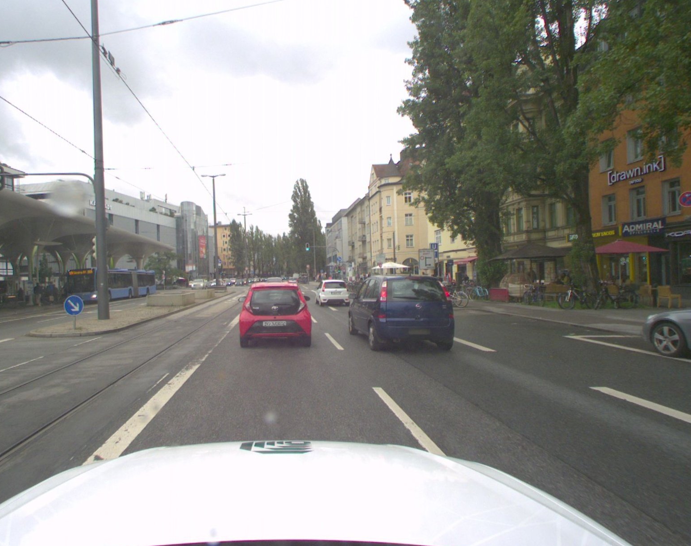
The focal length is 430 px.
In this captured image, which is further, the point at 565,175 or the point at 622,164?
the point at 622,164

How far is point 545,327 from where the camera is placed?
46.0 feet

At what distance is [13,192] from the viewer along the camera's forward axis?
19907mm

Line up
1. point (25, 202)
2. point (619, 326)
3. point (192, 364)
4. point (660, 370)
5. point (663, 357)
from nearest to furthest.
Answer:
point (192, 364) → point (660, 370) → point (663, 357) → point (619, 326) → point (25, 202)

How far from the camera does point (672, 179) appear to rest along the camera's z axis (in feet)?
85.0

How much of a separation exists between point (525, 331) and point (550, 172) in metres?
9.39

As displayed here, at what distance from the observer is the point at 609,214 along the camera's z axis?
3009 cm

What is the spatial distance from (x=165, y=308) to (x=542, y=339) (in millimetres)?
17142

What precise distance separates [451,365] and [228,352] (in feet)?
13.8

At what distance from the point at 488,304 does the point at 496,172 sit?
6727mm

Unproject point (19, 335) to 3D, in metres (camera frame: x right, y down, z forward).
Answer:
(-9.63, 1.83, 11.25)

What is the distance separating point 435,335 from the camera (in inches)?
344

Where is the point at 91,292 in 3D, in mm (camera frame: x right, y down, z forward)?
(-20526, 1566, 31766)

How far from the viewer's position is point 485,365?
7.90 metres

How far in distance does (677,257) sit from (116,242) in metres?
45.2

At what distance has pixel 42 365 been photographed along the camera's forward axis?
23.0ft

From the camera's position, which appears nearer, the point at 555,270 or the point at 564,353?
the point at 564,353

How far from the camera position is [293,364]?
24.6ft

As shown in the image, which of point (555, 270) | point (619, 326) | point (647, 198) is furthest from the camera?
point (555, 270)

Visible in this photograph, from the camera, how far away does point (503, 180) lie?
18.8 m

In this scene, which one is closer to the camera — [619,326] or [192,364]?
[192,364]

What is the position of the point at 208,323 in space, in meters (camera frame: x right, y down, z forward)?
(-4.82, 1.75, 14.38)

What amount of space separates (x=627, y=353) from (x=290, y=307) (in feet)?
21.5
